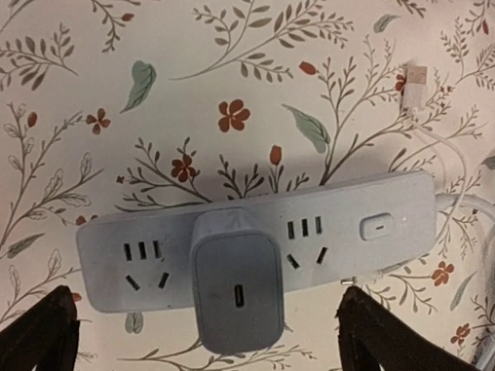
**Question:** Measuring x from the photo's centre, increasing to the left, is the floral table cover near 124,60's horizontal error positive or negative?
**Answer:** positive

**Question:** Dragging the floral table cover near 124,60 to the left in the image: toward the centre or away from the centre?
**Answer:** away from the centre

